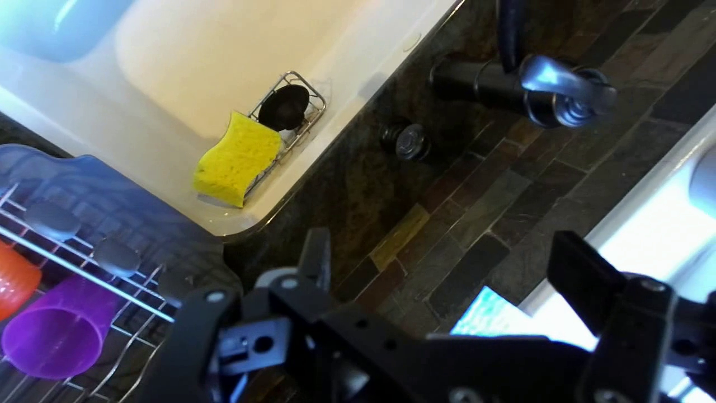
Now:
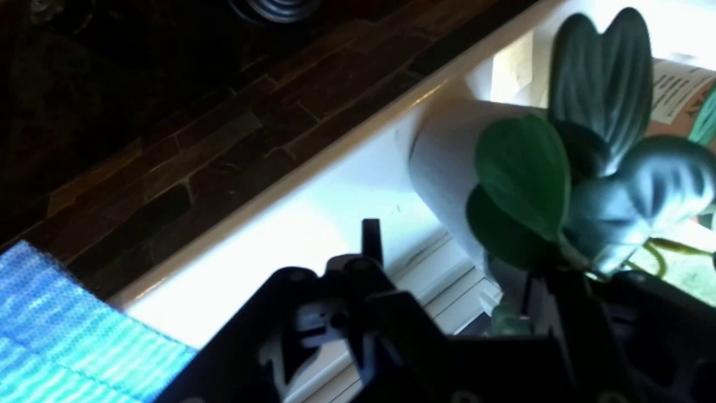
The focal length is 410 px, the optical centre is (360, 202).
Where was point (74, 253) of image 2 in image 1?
[429, 291]
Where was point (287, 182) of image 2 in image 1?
[609, 225]
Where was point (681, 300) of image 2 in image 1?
on the gripper
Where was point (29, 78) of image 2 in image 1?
[355, 183]
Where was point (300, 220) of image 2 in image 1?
[621, 247]
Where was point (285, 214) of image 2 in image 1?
[613, 245]
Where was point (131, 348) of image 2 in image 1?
hidden
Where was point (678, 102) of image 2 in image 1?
out of view
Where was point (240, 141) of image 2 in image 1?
[520, 196]
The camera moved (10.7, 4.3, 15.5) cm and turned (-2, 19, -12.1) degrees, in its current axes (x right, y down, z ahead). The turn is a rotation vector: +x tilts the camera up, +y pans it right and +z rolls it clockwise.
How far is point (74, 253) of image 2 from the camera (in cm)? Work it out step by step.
In image 1: (429, 291)
Lens distortion: small
With the camera's turn undone = (429, 291) rotated by (2, -19, 12.1) degrees = (274, 275)
Disparity in x = 274 − 74 = 200 px
Pixels from centre = 274 − 360 = -86 px
Depth = (focal length × move right − pixels from centre × move ahead) ÷ disparity = (410 × 10.7 − (-86) × 15.5) ÷ 200 = (4387 − (-1333)) ÷ 200 = 5720 ÷ 200 = 28.6 cm
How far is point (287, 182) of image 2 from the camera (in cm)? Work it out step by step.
In image 1: (609, 225)
Lens distortion: small
With the camera's turn undone = (609, 225) rotated by (2, -19, 12.1) degrees = (442, 241)
Disparity in x = 442 − 287 = 155 px
Pixels from centre = 442 − 360 = 82 px
Depth = (focal length × move right − pixels from centre × move ahead) ÷ disparity = (410 × 10.7 − 82 × 15.5) ÷ 155 = (4387 − 1271) ÷ 155 = 3116 ÷ 155 = 20.1 cm
